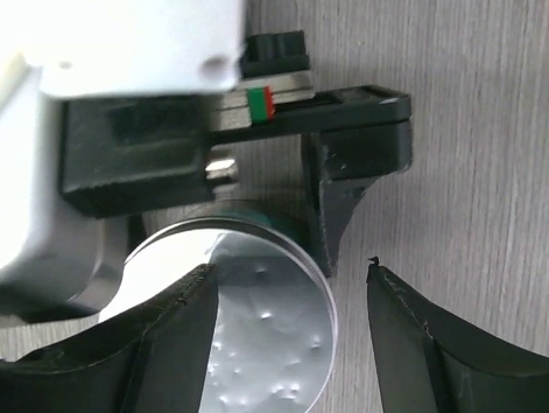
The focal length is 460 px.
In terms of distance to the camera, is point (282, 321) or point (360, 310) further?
point (360, 310)

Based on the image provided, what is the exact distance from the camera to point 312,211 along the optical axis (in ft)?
0.519

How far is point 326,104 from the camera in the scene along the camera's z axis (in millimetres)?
102

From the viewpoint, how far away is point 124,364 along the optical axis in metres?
0.073

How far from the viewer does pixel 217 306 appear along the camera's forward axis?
15.3cm

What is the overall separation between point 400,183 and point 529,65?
0.077 meters

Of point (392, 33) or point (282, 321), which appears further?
point (392, 33)

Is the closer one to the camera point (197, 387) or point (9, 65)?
point (9, 65)

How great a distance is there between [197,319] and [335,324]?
0.052 metres

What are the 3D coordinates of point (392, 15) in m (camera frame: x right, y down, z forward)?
(0.051, -0.083, 0.198)

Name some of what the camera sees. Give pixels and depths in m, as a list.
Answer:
- lid (266,347): 0.154 m

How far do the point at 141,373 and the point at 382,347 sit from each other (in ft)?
0.206

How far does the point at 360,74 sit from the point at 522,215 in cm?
10.2

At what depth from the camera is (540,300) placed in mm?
219

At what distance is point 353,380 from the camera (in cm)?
23.0

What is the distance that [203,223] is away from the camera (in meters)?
0.157

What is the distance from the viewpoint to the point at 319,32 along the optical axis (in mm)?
201

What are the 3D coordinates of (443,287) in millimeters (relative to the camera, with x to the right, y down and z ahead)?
(83, 40, 219)
